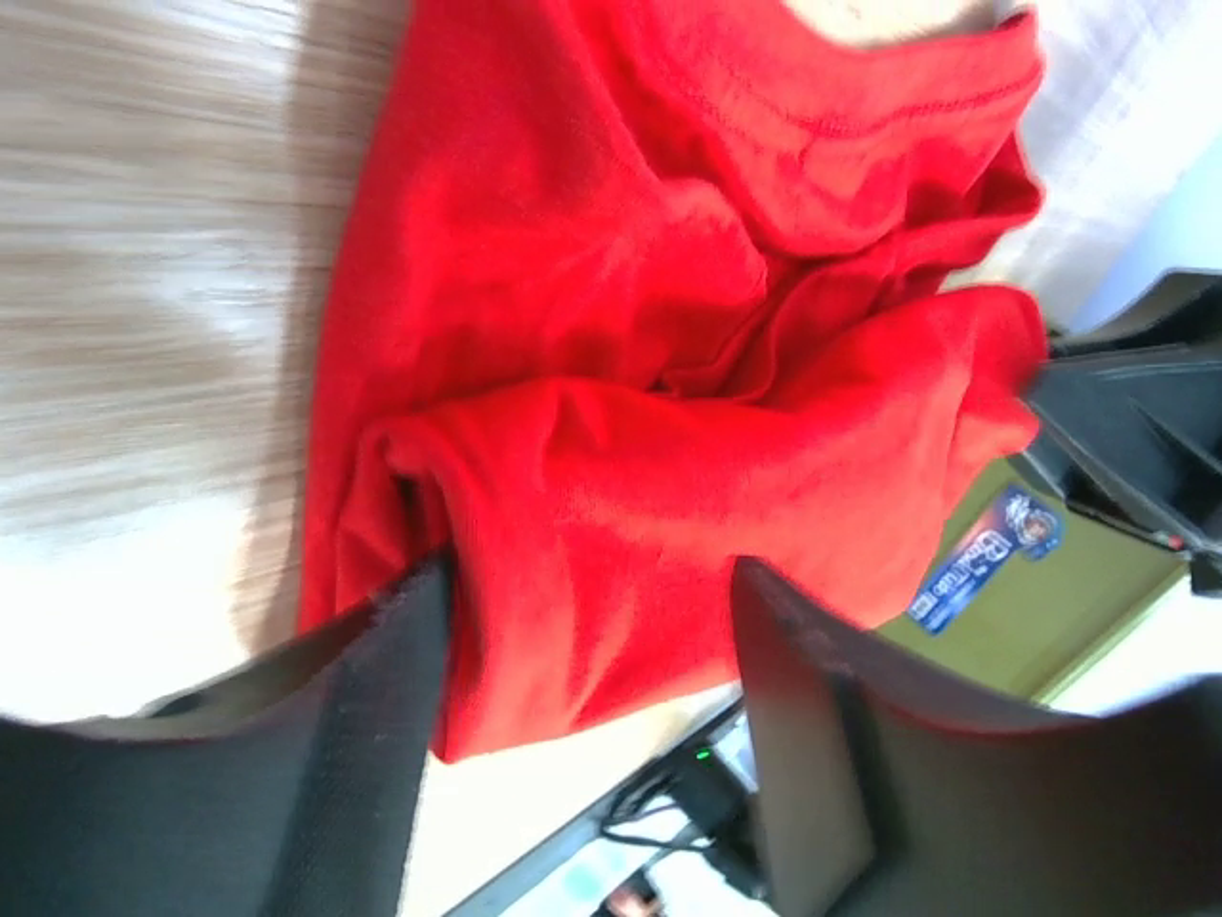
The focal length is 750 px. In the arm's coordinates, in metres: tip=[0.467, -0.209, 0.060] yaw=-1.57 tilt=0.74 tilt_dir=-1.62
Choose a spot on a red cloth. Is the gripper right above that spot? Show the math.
Red cloth: pixel (642, 342)
Spot straight below the gripper: (595, 554)
Gap right in the image ≈ 0.044 m
Gap up in the image ≈ 0.008 m
Image right, in the arm's axes = (cos(yaw), sin(yaw)) = (cos(-1.57), sin(-1.57)) = (0.001, -1.000)
Image up, in the arm's axes = (-sin(yaw), cos(yaw)) = (1.000, 0.001)
Move = gap right × image right + gap up × image up = 0.044 × (0.001, -1.000) + 0.008 × (1.000, 0.001) = (0.008, -0.044) m
New position = tip + move = (0.467, -0.209) + (0.008, -0.044) = (0.475, -0.253) m
Length of the move = √(0.008² + (-0.044)²) = 0.045 m
Lined up (within 0.02 m)? 0.045 ≥ 0.02, so no
